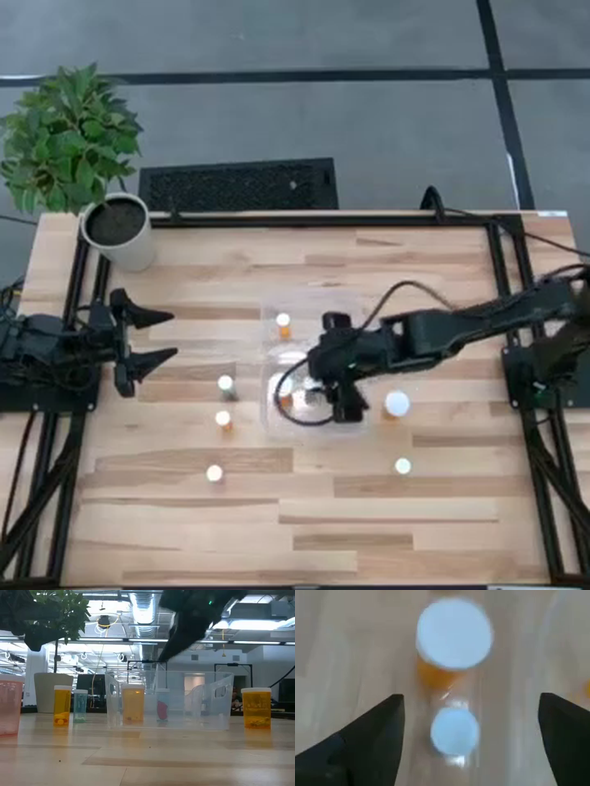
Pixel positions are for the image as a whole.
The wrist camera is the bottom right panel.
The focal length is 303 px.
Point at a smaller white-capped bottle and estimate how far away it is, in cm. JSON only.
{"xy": [454, 731], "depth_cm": 15.9}
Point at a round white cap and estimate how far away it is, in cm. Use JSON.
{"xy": [453, 643], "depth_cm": 17.0}
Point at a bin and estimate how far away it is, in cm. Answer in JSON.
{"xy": [524, 605], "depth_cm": 26.8}
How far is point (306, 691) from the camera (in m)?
0.221
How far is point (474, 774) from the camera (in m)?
0.216
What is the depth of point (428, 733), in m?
0.222
